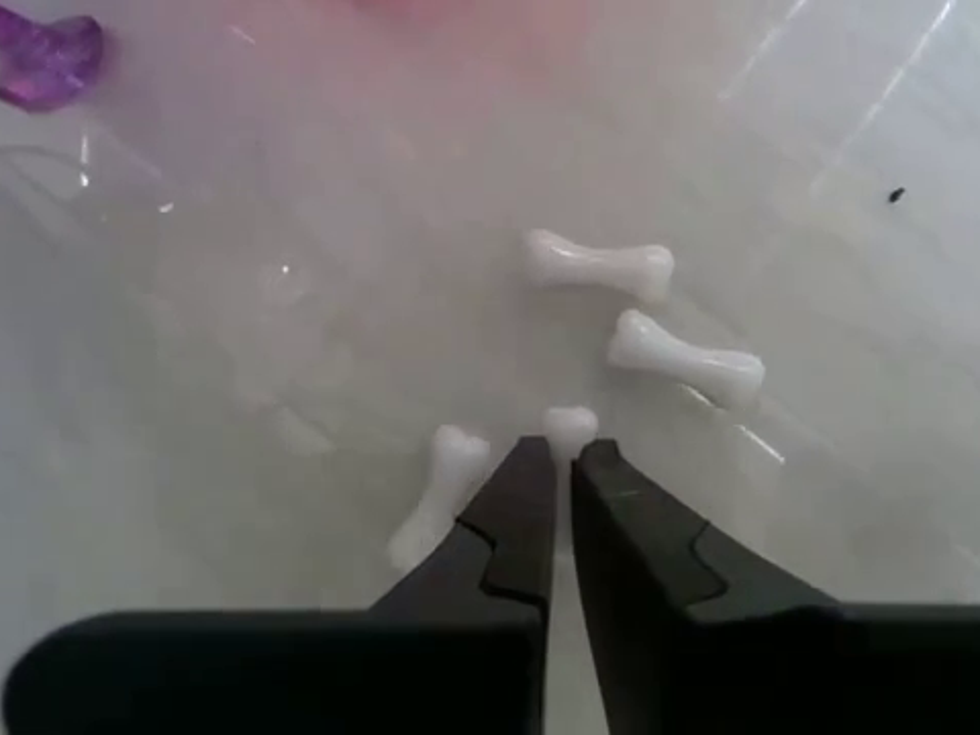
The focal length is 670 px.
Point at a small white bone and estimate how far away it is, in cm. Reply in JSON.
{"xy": [564, 264], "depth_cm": 11.7}
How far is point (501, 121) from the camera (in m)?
0.121
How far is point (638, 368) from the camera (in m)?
0.115
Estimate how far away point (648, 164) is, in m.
0.118
